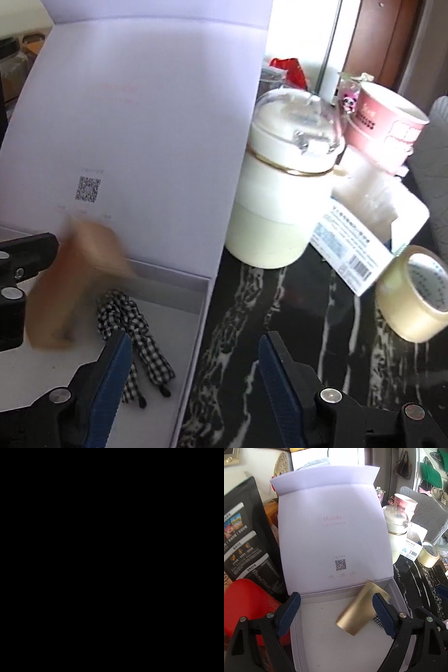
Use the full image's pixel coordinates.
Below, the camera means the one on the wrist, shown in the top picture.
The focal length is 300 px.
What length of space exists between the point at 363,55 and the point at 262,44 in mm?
3590

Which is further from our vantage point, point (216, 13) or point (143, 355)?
point (216, 13)

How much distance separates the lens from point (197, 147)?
0.710 feet

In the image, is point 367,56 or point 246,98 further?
point 367,56

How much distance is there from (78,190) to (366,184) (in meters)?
0.27

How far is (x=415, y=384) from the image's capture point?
0.23 m

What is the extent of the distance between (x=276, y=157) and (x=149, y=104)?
10.7 centimetres

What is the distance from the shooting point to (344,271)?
304mm

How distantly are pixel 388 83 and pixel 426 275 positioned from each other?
12.004 ft

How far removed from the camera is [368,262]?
27.3 centimetres

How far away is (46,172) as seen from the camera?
8.47 inches

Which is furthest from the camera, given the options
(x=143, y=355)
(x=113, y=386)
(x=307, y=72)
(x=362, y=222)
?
(x=307, y=72)

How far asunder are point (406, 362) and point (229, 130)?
0.28 meters

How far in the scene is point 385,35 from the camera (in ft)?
8.41

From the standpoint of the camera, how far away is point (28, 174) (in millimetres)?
215

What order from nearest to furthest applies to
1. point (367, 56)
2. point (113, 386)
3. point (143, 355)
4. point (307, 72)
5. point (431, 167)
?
1. point (113, 386)
2. point (143, 355)
3. point (431, 167)
4. point (307, 72)
5. point (367, 56)

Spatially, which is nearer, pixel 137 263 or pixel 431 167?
pixel 137 263

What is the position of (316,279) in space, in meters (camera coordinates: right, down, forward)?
(0.100, 0.057, 0.304)

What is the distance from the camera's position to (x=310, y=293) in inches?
11.43

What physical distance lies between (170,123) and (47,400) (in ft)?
0.66

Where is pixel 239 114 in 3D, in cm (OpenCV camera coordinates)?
(1.3, -8.4, 21.8)

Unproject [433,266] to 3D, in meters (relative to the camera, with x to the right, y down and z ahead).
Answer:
(0.250, 0.041, 0.286)

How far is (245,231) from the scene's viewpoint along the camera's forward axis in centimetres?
26.5
